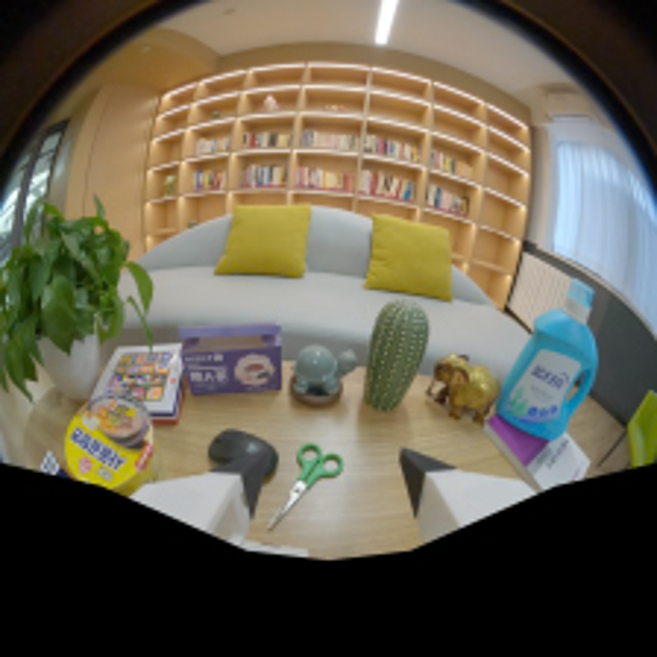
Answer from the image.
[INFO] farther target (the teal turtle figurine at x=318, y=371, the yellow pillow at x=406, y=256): yellow pillow
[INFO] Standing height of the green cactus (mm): 174
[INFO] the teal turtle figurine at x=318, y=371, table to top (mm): 84
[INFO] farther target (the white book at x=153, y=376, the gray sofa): gray sofa
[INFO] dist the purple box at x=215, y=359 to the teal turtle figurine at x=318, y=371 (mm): 159
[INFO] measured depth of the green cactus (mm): 330
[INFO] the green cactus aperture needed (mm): 70
